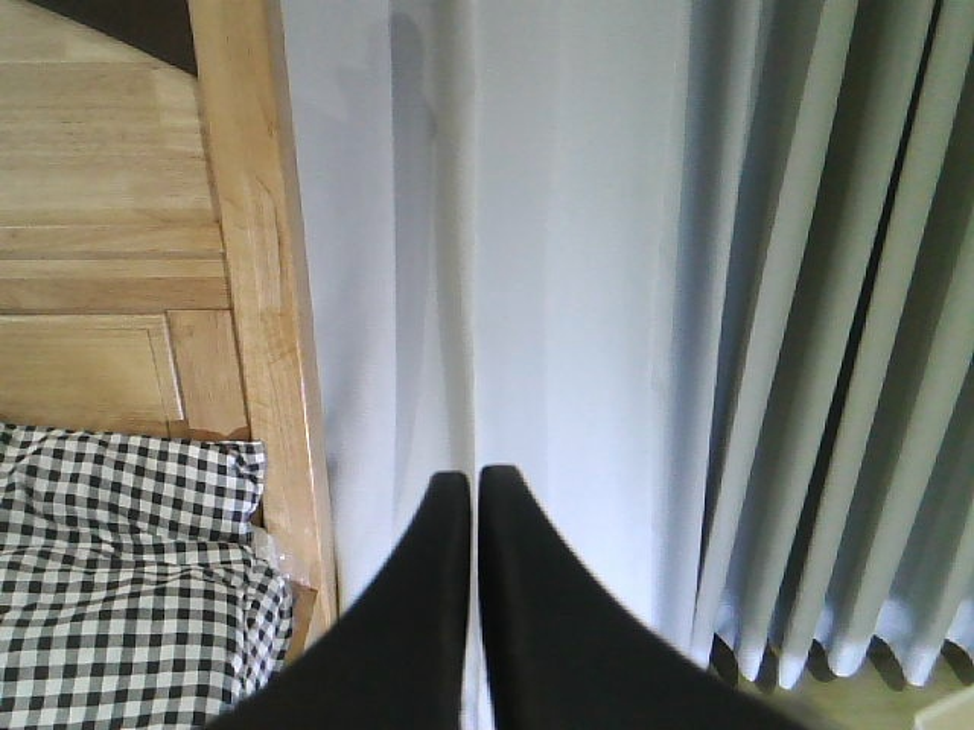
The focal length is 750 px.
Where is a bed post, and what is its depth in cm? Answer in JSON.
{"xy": [238, 34], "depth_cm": 62.4}
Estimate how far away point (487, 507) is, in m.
0.105
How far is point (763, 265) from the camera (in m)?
0.906
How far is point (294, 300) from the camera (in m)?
0.720
